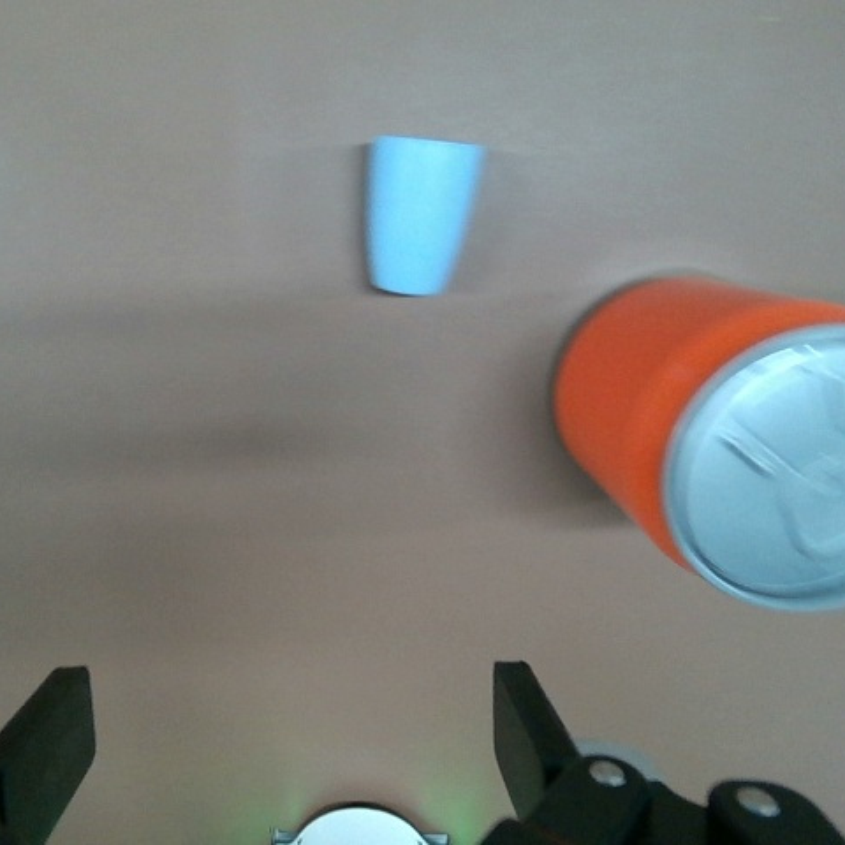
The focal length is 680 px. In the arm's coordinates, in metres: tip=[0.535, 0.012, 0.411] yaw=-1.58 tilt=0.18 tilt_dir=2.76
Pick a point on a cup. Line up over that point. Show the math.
Cup: pixel (423, 183)
Spot straight below the gripper: (353, 354)
Offset right in the picture ≈ 0.051 m
Offset up in the picture ≈ 0.129 m
Picture right, in the arm's axes = (cos(yaw), sin(yaw)) = (cos(-1.58), sin(-1.58)) = (-0.009, -1.000)
Picture up, in the arm's axes = (-sin(yaw), cos(yaw)) = (1.000, -0.009)
Move = offset right · picture right + offset up · picture up = 0.051 · (-0.009, -1.000) + 0.129 · (1.000, -0.009) = (0.129, -0.052) m
Target = tip + move = (0.535, 0.012) + (0.129, -0.052) = (0.664, -0.040) m
Length of the move = √(0.129² + (-0.052)²) = 0.139 m
Lined up before moving (within 0.02 m)? 0.139 ≥ 0.02, so no
